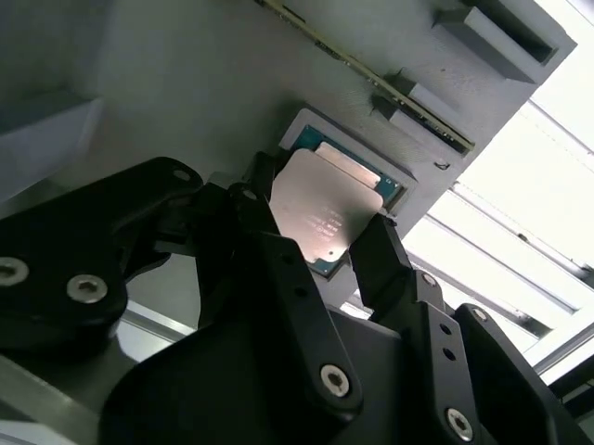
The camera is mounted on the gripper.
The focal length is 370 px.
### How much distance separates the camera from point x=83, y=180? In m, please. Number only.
0.161

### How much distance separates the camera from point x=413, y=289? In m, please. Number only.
0.111

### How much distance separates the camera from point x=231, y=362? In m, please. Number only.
0.066

